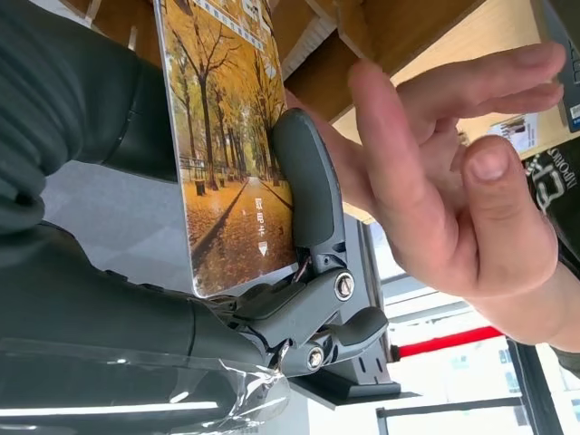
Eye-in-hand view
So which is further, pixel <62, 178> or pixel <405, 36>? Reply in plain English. I think pixel <62, 178>.
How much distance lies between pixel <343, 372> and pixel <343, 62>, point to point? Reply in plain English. ~1.086 metres
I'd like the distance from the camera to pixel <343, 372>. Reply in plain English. About 1.162 metres.
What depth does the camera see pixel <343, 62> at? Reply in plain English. Somewhere near 0.242 metres.
